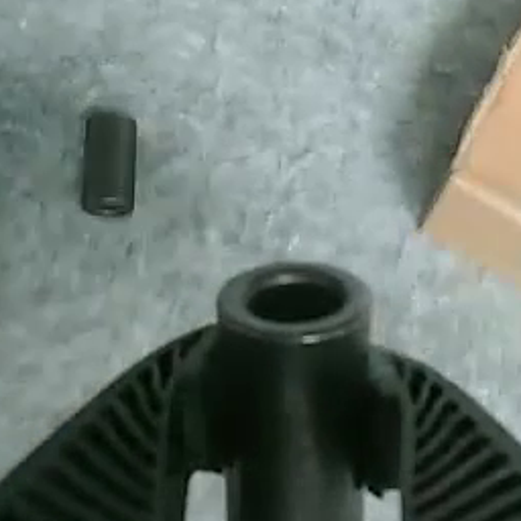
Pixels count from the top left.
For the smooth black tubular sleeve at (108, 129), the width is 1.7 cm.
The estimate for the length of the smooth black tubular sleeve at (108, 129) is 3.8 cm.
